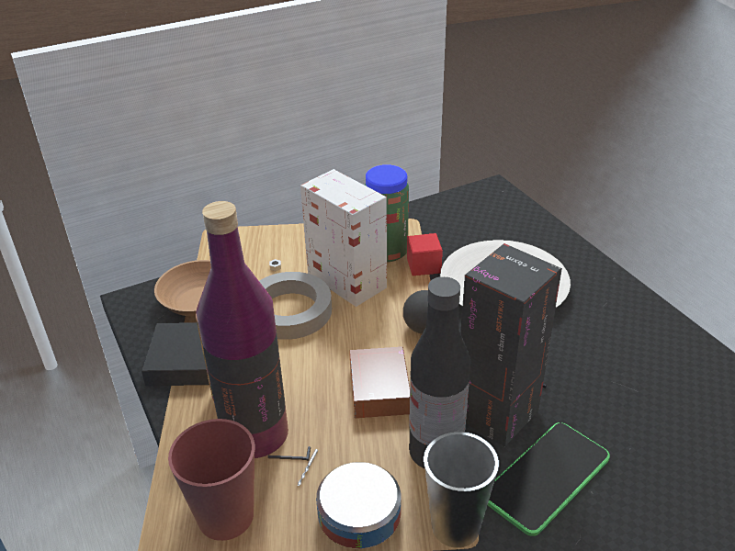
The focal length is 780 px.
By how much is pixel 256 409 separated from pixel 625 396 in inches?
17.10

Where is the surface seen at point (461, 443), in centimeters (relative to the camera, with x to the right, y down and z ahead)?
(9.1, 16.2, 75.3)

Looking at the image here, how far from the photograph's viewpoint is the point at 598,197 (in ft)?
7.847

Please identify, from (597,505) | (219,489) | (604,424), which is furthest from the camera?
(604,424)

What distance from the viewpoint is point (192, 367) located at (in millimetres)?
937

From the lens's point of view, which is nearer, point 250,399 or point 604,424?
point 250,399

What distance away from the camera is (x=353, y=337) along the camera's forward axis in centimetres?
101.3

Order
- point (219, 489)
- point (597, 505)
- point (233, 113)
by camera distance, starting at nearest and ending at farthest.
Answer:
point (219, 489) < point (597, 505) < point (233, 113)

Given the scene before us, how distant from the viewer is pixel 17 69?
107.8 centimetres

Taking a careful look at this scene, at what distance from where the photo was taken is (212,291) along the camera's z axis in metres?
0.741

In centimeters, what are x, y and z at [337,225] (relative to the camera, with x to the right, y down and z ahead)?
(-3.9, -6.5, 100.6)

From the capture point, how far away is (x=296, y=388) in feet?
3.092

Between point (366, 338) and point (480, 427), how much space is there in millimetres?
206

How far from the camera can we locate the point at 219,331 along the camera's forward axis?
747mm

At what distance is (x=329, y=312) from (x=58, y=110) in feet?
1.648

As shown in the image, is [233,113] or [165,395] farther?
[233,113]

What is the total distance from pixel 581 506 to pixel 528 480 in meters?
0.058

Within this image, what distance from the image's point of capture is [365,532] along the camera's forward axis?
0.747 metres

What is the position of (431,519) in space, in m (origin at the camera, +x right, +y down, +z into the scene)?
(0.063, 0.241, 0.769)

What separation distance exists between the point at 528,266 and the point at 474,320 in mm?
78

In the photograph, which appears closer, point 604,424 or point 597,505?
point 597,505

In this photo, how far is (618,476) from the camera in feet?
2.727

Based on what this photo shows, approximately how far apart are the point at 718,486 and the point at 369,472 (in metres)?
0.367
